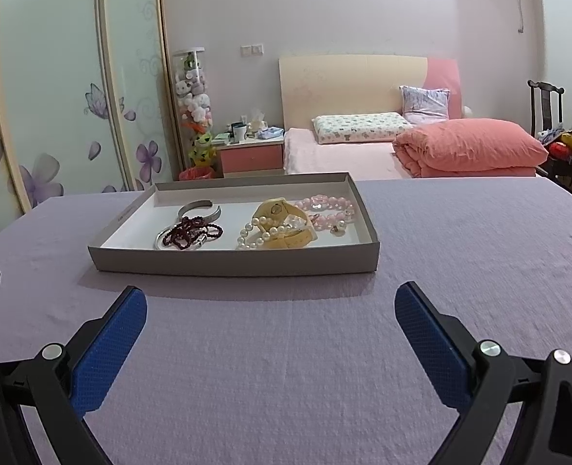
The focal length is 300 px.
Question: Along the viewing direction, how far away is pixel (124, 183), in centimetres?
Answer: Approximately 155.2 centimetres.

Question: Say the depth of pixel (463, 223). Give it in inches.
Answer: 14.1 inches, roughly.

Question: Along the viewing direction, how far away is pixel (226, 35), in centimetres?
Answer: Depth: 191.2 centimetres.

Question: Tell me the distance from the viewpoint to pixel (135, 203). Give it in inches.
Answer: Its depth is about 16.5 inches.

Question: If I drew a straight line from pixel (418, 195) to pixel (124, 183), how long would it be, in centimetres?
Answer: Somewhere around 161.3 centimetres.

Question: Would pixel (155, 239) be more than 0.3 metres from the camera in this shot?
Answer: yes

